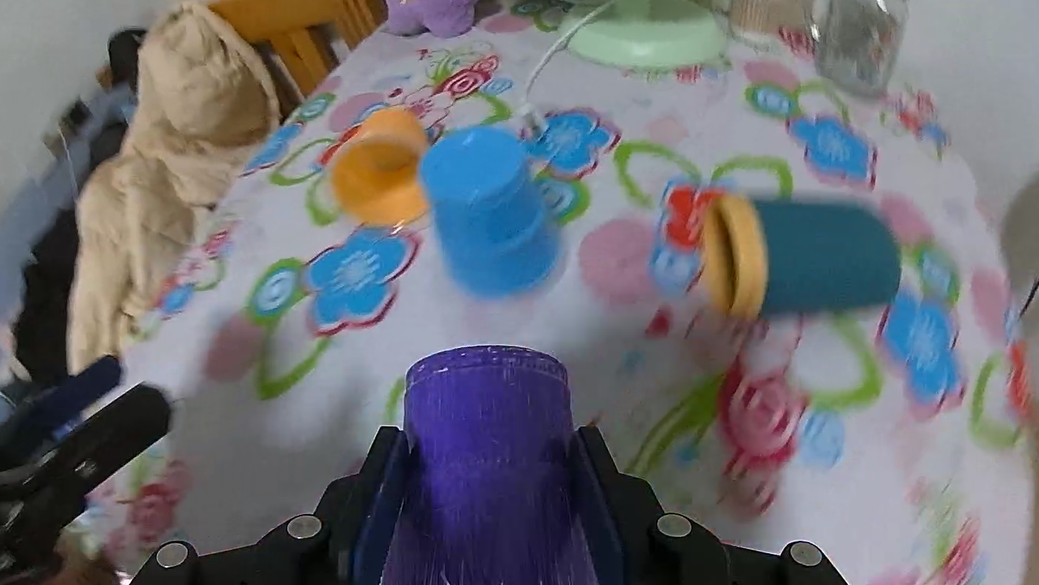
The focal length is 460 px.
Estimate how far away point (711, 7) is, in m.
0.388
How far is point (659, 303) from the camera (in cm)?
23.6
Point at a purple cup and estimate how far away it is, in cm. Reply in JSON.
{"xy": [489, 534], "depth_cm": 9.2}
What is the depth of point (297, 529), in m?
0.072
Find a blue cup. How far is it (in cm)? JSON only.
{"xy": [497, 233], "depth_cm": 21.3}
